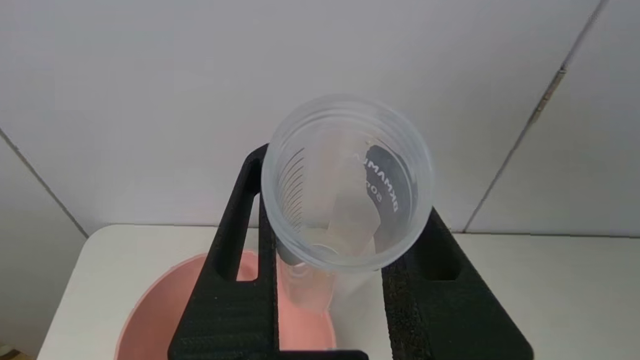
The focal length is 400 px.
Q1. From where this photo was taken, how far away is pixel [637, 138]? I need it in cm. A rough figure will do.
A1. 31 cm

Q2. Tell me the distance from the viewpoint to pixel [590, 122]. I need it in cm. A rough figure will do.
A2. 30 cm

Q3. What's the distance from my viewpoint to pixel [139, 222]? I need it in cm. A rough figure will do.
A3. 40 cm

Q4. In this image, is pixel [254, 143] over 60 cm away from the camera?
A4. Nope

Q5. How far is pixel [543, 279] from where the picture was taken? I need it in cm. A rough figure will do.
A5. 39 cm

